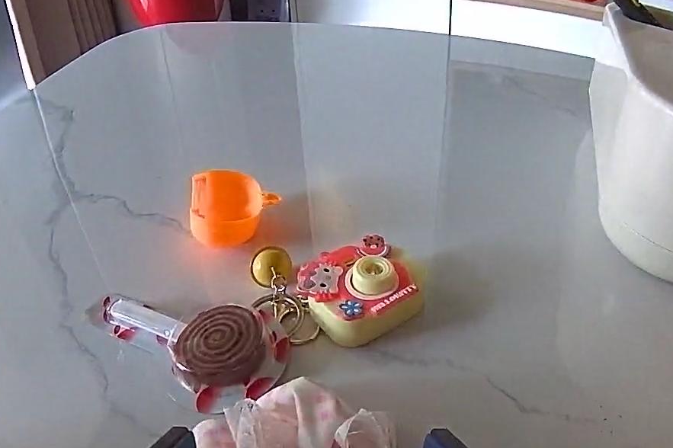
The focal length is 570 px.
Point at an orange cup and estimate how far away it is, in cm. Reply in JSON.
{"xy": [225, 201], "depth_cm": 33.5}
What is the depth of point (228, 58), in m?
0.57
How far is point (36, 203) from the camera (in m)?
0.41
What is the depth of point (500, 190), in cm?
37.0
